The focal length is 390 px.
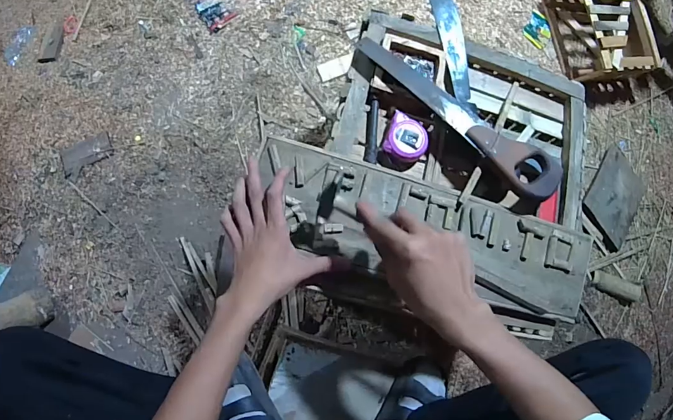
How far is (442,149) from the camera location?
0.54m

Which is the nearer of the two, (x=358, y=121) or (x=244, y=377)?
(x=358, y=121)

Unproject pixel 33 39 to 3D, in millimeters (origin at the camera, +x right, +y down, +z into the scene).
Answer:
(-936, -490, 843)

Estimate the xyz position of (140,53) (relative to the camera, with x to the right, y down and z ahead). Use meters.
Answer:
(-0.528, -0.408, 0.890)

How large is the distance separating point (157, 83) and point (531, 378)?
0.99m

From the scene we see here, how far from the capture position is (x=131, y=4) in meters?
0.89

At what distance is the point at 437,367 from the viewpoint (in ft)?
2.20

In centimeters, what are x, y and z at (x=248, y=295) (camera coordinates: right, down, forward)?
(-9.1, 9.1, 39.7)

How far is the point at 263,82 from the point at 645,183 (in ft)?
4.05

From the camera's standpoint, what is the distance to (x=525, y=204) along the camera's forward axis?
51.8 centimetres

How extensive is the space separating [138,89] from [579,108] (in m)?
0.99

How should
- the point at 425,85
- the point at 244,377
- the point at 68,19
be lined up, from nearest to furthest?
the point at 425,85
the point at 244,377
the point at 68,19

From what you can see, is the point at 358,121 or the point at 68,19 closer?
the point at 358,121

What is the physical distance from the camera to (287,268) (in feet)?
1.40

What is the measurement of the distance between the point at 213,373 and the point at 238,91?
72.1 centimetres

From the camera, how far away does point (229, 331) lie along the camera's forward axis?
0.37m

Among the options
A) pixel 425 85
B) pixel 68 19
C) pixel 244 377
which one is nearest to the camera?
pixel 425 85

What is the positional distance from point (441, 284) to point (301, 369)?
1.237ft

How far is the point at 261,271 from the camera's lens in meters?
0.42

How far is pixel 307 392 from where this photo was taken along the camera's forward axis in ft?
2.07

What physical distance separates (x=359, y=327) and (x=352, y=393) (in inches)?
8.98

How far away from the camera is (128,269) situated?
828 mm

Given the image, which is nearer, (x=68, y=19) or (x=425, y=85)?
(x=425, y=85)
